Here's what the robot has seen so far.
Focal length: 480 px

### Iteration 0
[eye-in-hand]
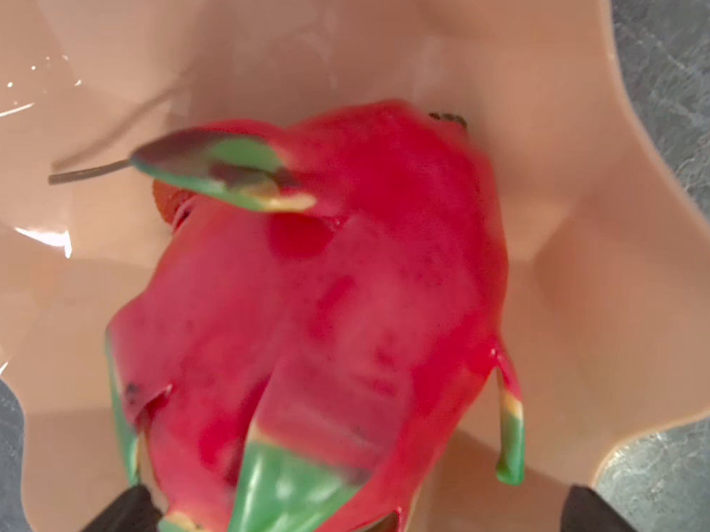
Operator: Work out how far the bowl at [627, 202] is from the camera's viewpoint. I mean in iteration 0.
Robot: ~0.105 metres
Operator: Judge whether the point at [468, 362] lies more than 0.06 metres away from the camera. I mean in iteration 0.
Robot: Yes

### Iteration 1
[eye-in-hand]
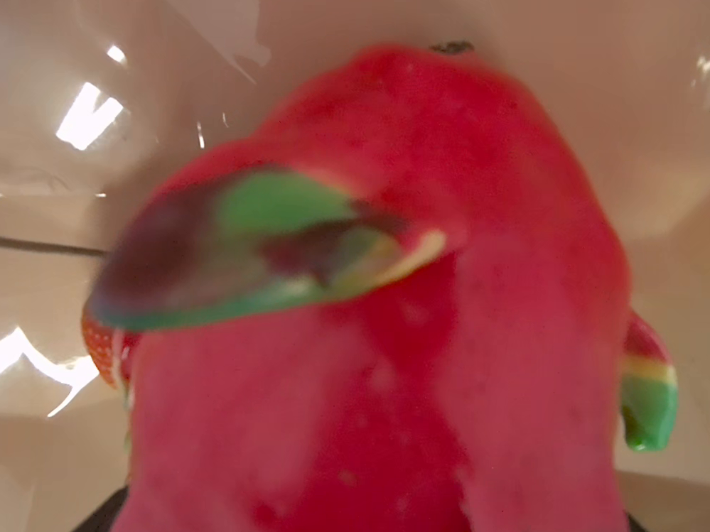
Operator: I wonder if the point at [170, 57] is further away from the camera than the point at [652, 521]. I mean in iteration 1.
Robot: No
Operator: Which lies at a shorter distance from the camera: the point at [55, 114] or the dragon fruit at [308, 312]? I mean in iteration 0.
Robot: The dragon fruit at [308, 312]

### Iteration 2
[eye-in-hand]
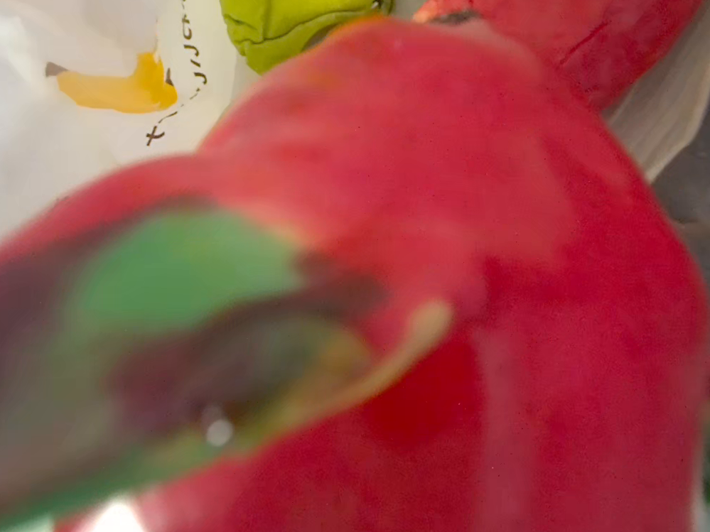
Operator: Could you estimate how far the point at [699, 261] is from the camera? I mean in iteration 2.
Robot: ~0.118 metres
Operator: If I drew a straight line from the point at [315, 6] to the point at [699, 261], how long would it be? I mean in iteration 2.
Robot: ~0.167 metres
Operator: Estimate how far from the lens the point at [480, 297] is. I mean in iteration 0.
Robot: ~0.105 metres
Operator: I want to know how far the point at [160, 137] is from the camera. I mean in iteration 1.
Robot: ~0.115 metres
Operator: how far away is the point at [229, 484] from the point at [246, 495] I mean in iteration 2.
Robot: ~0.003 metres
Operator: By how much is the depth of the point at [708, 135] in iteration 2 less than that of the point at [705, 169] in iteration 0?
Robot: 0.031 metres
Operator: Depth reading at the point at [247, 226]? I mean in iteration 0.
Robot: ~0.101 metres
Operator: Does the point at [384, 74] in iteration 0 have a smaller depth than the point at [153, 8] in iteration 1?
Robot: No
